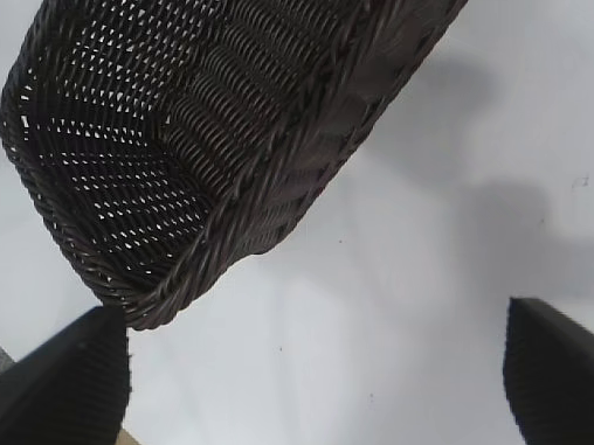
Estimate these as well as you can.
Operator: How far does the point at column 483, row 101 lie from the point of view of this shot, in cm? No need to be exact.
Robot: 27 centimetres
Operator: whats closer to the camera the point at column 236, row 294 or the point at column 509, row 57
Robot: the point at column 509, row 57
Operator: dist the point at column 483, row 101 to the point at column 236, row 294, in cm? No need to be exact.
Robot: 16 centimetres
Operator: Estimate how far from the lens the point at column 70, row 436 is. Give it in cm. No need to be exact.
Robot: 10 centimetres
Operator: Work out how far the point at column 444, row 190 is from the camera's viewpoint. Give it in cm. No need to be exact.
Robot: 28 centimetres
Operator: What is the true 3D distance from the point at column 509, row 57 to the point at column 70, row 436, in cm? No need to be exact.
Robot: 24 centimetres
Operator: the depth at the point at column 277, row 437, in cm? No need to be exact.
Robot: 31 centimetres
